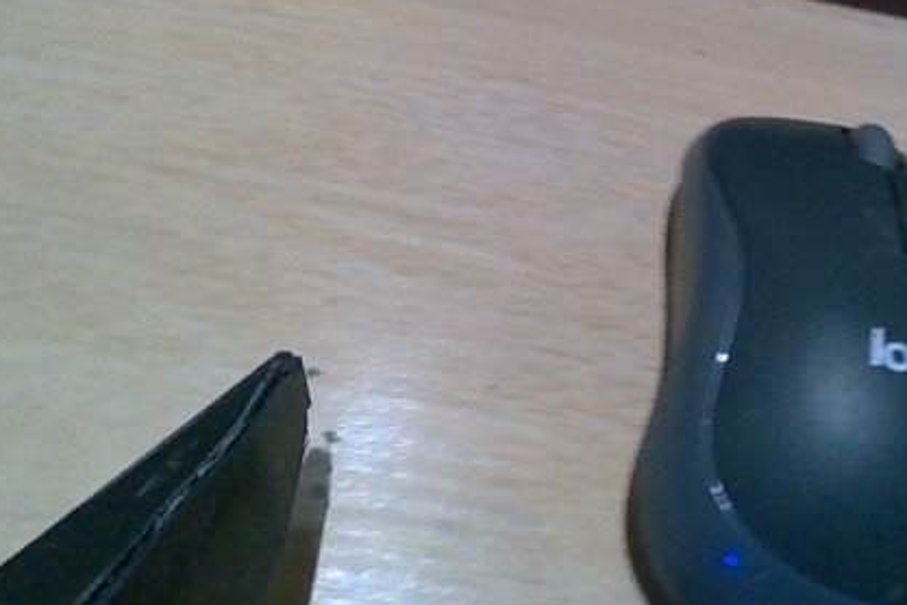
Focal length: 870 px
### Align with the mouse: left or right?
Right

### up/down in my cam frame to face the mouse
Down

